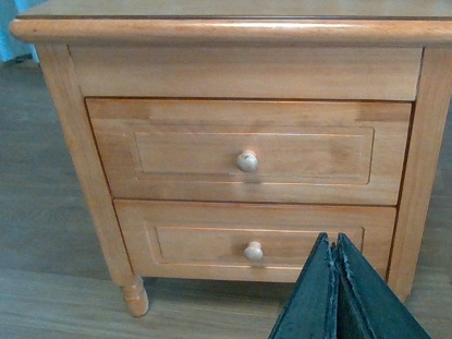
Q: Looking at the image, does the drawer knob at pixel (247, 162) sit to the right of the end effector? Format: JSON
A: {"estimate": false}
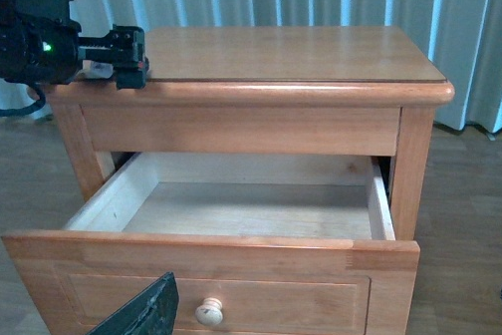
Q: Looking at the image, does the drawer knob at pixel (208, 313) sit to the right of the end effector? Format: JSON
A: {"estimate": false}
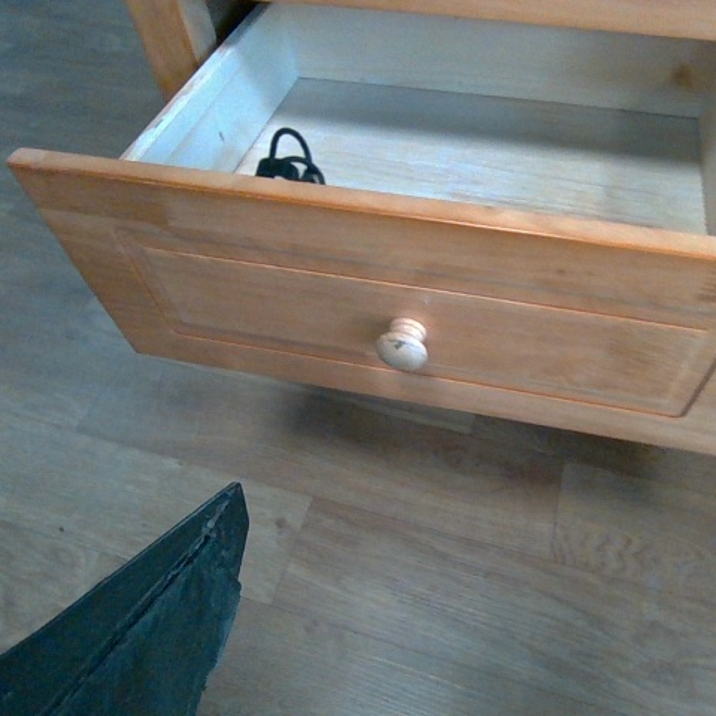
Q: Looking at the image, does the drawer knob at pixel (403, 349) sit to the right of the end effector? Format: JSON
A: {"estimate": false}
